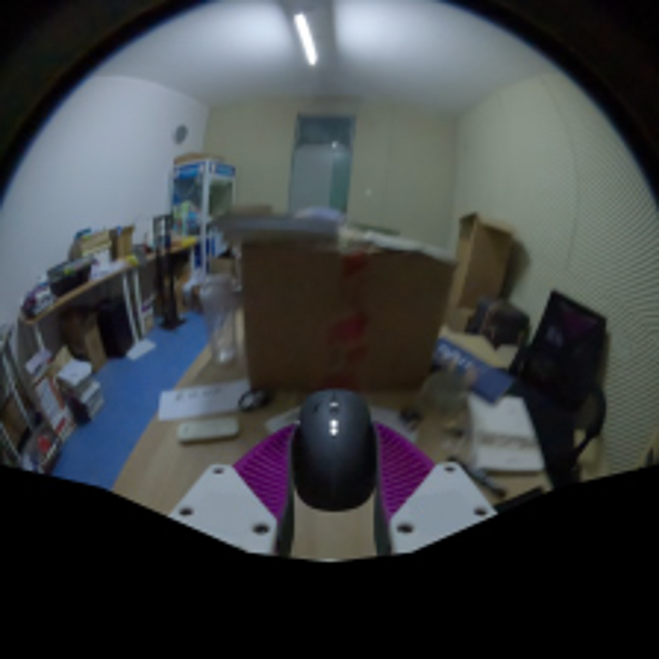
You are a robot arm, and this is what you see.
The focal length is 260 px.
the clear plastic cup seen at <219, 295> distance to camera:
0.533 m.
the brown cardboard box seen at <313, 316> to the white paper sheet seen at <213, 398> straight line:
0.278 m.
